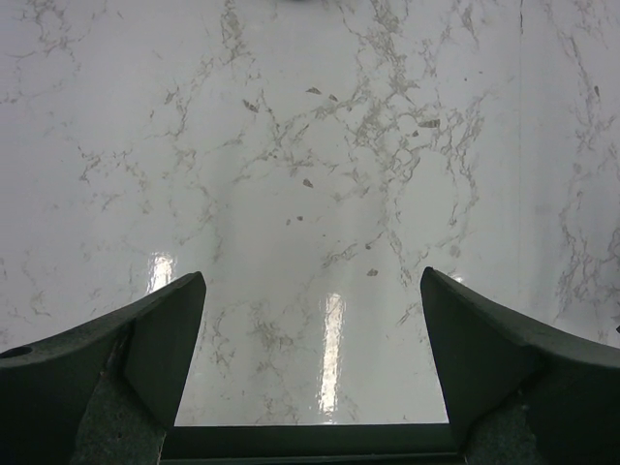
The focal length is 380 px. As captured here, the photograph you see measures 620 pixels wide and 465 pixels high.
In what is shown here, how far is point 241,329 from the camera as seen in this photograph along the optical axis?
0.328m

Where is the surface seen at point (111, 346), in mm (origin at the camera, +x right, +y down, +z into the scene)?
(-44, 25, 82)

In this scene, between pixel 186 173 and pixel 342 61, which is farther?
pixel 342 61

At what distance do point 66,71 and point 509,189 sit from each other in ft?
1.437

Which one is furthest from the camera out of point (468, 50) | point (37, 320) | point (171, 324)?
point (468, 50)

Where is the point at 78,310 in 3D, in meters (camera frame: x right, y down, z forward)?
(-0.188, 0.061, 0.298)

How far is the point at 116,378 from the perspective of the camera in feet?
0.276

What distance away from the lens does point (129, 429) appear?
90 mm

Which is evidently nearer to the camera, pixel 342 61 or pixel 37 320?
pixel 37 320

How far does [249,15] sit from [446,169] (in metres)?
0.245

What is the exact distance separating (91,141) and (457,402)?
329mm

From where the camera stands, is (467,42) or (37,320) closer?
(37,320)

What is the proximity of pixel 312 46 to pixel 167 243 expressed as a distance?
23.2 cm

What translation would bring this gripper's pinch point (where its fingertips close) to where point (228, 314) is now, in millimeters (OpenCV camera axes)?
(-73, 51, 177)

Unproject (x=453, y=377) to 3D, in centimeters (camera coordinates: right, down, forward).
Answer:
(4.2, 4.4, 11.6)

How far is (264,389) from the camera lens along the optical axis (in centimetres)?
32.8

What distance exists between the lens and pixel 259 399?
1.069 ft

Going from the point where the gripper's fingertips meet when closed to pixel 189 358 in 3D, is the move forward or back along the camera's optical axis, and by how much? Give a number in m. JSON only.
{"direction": "back", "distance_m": 0.021}

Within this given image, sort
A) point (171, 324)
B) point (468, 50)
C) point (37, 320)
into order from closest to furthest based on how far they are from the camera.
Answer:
point (171, 324), point (37, 320), point (468, 50)

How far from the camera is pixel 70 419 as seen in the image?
2.69 inches

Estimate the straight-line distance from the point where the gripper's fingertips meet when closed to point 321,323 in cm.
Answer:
20.6

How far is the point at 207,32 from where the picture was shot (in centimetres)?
34.5

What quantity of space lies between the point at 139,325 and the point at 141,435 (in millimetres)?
29

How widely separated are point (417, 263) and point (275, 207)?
0.488 ft

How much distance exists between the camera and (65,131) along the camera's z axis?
1.011 feet

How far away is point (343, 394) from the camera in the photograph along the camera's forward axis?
34.4 centimetres

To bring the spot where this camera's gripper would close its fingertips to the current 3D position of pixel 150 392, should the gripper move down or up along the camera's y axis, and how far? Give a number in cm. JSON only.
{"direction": "down", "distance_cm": 2.4}
